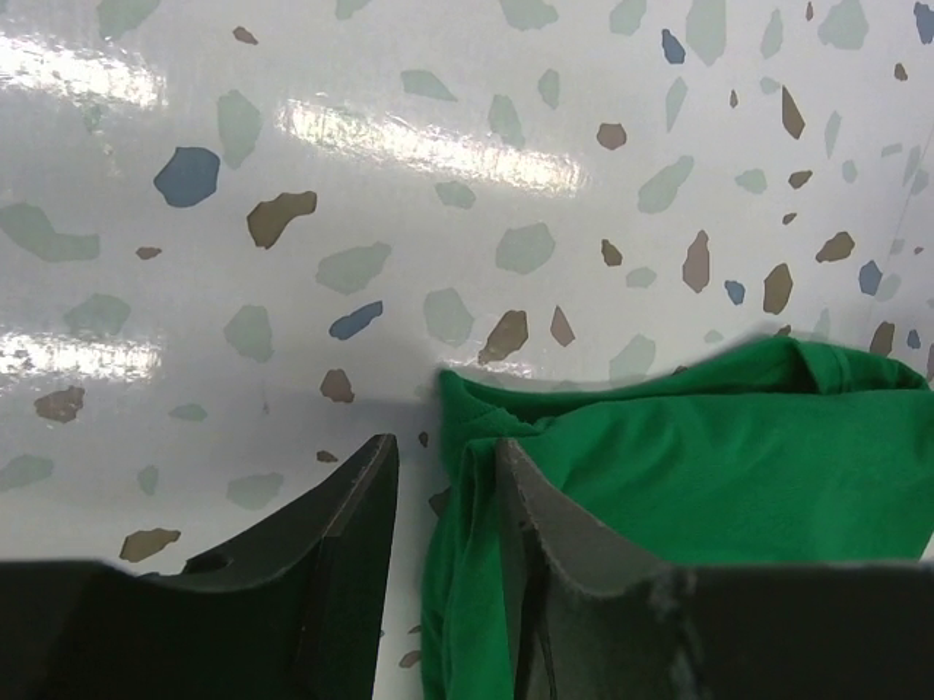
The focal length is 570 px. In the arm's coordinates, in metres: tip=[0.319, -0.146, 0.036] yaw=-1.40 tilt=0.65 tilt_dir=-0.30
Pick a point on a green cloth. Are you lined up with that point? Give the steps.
Green cloth: pixel (785, 451)
Where the gripper would land if it went straight down: (419, 413)
Offset right in the picture: about 0.133 m
Offset up in the picture: about -0.025 m
Picture right, in the arm's axes = (cos(yaw), sin(yaw)) = (cos(-1.40), sin(-1.40)) = (0.170, -0.985)
Picture up, in the arm's axes = (-sin(yaw), cos(yaw)) = (0.985, 0.170)
Move = offset right * picture right + offset up * picture up = 0.133 * (0.170, -0.985) + (-0.025) * (0.985, 0.170) = (-0.002, -0.135) m
Goal = tip + move = (0.319, -0.146) + (-0.002, -0.135) = (0.317, -0.281) m
Distance to move = sqrt((-0.002)^2 + (-0.135)^2) = 0.135 m
Lined up (within 0.02 m)? 0.135 >= 0.02, so no
